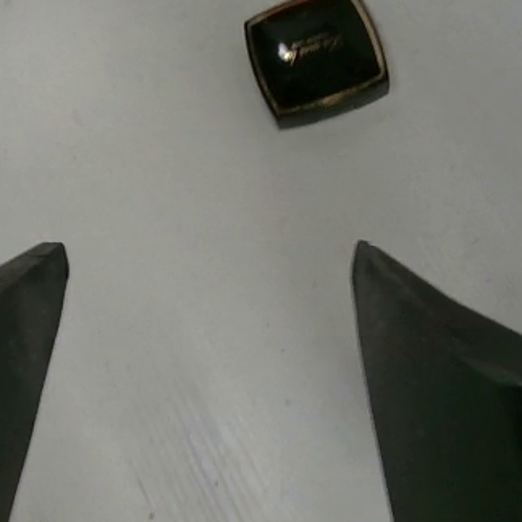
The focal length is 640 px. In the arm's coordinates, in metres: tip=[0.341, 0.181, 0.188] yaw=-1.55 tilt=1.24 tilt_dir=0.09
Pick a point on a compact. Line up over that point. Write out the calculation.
Compact: pixel (317, 54)
Going straight down, the gripper lands at: (289, 343)
Gap right in the image ≈ 0.021 m
Gap up in the image ≈ 0.143 m
Image right, in the arm's axes = (cos(yaw), sin(yaw)) = (cos(-1.55), sin(-1.55)) = (0.021, -1.000)
Image up, in the arm's axes = (-sin(yaw), cos(yaw)) = (1.000, 0.021)
Move = gap right × image right + gap up × image up = 0.021 × (0.021, -1.000) + 0.143 × (1.000, 0.021) = (0.143, -0.018) m
Goal = tip + move = (0.341, 0.181) + (0.143, -0.018) = (0.484, 0.163) m
Length of the move = √(0.143² + (-0.018)²) = 0.144 m
Already lined up (within 0.02 m)? 0.144 ≥ 0.02, so no
